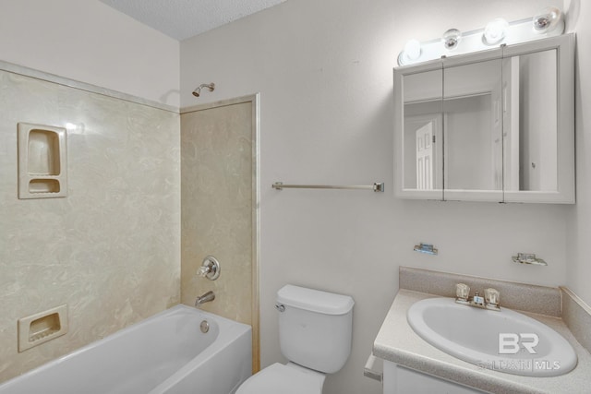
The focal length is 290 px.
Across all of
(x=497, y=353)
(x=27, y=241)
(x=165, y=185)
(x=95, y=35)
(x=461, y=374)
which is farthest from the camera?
(x=165, y=185)

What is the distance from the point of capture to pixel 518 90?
1.15 m

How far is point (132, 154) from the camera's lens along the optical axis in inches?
75.8

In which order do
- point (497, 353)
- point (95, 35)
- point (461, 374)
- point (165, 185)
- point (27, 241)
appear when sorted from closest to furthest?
1. point (461, 374)
2. point (497, 353)
3. point (27, 241)
4. point (95, 35)
5. point (165, 185)

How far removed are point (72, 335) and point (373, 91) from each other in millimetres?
2124

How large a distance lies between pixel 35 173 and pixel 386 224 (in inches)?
71.8

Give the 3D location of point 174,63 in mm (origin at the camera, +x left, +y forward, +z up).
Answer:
(909, 2182, 1003)

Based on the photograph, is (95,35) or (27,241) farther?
(95,35)

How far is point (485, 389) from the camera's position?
825 mm

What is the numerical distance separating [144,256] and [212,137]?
3.10 feet

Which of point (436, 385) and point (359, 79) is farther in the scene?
point (359, 79)

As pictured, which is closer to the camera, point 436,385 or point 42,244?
point 436,385

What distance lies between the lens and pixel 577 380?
80cm

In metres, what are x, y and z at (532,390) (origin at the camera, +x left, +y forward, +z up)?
(-0.62, 0.76, -0.51)

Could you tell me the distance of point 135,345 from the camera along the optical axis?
1.86m

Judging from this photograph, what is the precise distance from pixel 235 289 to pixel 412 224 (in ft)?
4.05

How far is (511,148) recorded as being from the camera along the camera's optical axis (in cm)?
116

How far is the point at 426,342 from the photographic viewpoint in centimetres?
99

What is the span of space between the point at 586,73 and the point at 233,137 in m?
1.72

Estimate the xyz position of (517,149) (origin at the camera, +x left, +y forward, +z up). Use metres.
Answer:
(-0.88, 1.15, 0.19)

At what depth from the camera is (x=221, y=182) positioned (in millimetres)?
2029

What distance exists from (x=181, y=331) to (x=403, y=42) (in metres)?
2.26

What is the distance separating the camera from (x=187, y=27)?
2.01 metres
